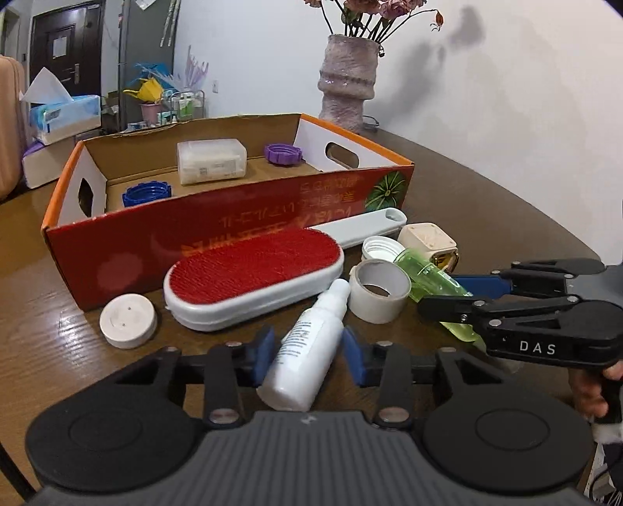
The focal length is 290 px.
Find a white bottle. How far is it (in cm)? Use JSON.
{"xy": [308, 350], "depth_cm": 13.6}
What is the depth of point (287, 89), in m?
1.065
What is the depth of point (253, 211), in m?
0.195
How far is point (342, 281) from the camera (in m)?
0.196
